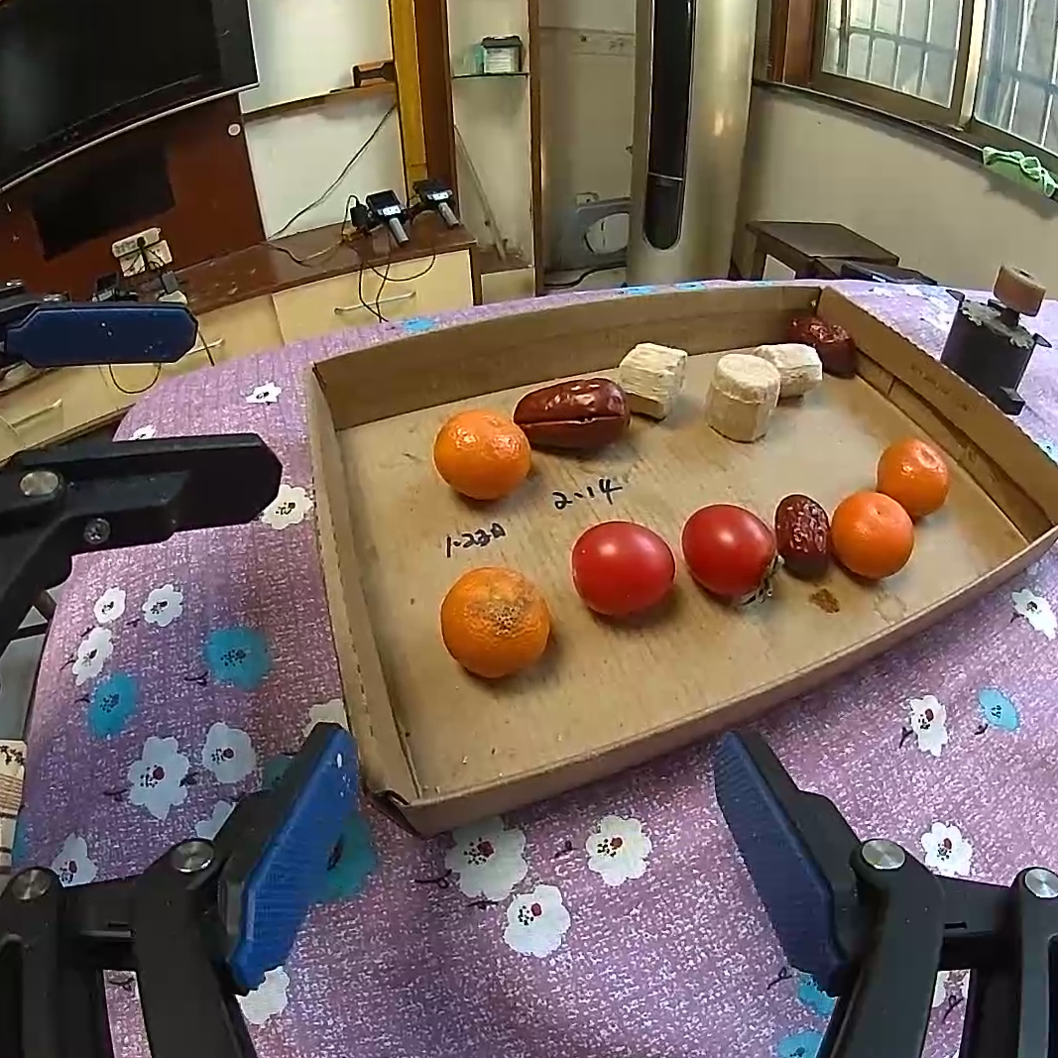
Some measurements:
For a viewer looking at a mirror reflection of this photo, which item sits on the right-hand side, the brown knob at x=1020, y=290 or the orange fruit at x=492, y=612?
The orange fruit
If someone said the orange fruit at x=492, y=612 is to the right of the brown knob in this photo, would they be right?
No
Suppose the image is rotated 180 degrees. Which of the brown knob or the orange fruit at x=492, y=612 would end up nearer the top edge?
The orange fruit
